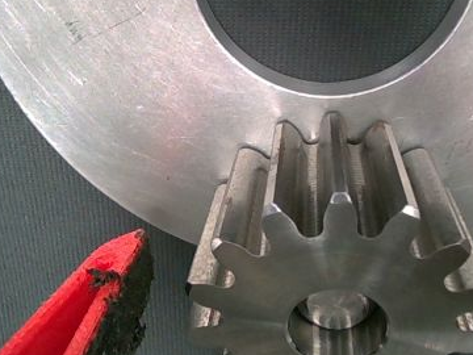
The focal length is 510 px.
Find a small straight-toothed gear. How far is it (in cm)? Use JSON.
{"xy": [343, 288], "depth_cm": 7.7}
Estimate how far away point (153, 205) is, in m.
0.11
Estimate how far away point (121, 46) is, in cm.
9.3
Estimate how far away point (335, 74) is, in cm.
10.0
